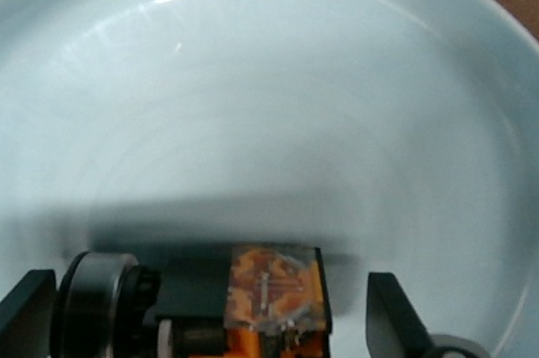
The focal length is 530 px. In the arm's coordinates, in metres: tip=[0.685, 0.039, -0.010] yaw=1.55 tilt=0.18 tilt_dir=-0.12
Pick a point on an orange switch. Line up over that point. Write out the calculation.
Orange switch: pixel (261, 327)
Where the gripper would land: (211, 300)
Gap right in the image ≈ 0.015 m
Gap up in the image ≈ 0.023 m, ignoring height (the point only appears below the landing spot because of the viewpoint)
Image right, in the arm's axes = (cos(yaw), sin(yaw)) = (cos(1.55), sin(1.55)) = (0.021, 1.000)
Image up, in the arm's axes = (-sin(yaw), cos(yaw)) = (-1.000, 0.021)
Move = gap right × image right + gap up × image up = 0.015 × (0.021, 1.000) + 0.023 × (-1.000, 0.021) = (-0.023, 0.015) m
Target = tip + move = (0.685, 0.039) + (-0.023, 0.015) = (0.662, 0.054) m
Length of the move = √((-0.023)² + 0.015²) = 0.027 m
Already lined up (within 0.02 m)? 0.027 ≥ 0.02, so no
